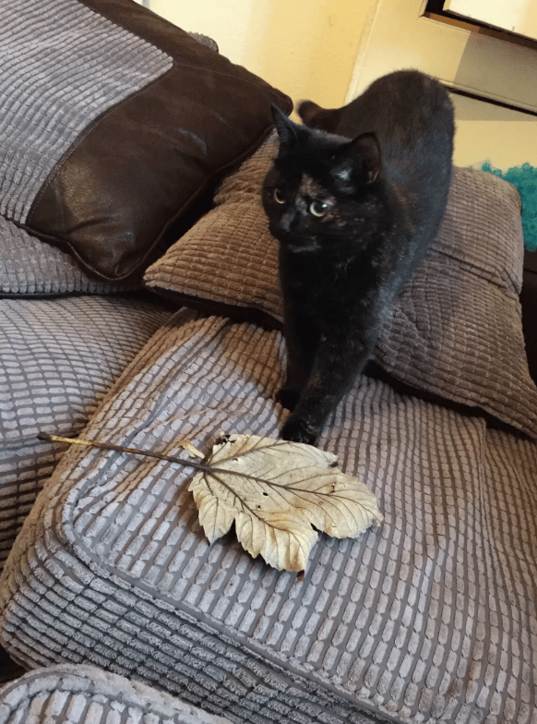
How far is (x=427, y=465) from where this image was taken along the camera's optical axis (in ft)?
2.18

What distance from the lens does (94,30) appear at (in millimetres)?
1041

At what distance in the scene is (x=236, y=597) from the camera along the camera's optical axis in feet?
1.44

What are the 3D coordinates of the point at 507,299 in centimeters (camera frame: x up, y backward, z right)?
(12, -96, 45)

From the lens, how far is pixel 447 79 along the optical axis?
128cm

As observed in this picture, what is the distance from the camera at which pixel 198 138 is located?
3.28 ft

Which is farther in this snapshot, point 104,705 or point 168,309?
point 168,309

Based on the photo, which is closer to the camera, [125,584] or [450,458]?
[125,584]

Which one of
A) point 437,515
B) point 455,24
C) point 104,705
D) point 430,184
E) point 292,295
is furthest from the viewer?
point 455,24

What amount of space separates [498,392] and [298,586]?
0.49m

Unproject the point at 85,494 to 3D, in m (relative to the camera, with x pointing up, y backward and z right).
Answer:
(-0.12, -0.47, -0.17)

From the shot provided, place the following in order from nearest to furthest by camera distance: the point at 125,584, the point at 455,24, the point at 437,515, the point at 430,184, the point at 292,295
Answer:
the point at 125,584 < the point at 437,515 < the point at 292,295 < the point at 430,184 < the point at 455,24

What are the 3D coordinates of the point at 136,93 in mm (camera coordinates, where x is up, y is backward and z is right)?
(514, -977, -254)

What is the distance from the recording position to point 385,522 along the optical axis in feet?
1.78

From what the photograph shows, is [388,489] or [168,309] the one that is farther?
[168,309]

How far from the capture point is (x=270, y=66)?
1572mm

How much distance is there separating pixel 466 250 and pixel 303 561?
743mm

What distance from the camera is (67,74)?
38.0 inches

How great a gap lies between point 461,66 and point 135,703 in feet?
4.74

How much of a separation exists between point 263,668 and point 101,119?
921mm

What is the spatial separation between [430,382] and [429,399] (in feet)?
0.10

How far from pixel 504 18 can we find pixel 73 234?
1078 millimetres

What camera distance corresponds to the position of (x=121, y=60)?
1010 mm
